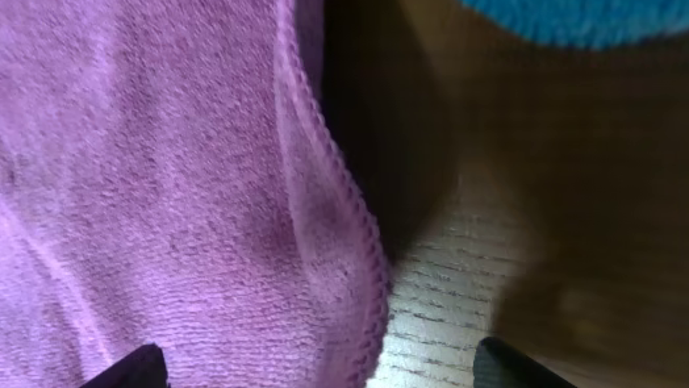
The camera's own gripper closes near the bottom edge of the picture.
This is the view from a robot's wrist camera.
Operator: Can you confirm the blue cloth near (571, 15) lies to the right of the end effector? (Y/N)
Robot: Y
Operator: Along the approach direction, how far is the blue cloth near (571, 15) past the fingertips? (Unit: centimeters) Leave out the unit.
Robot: 0.9
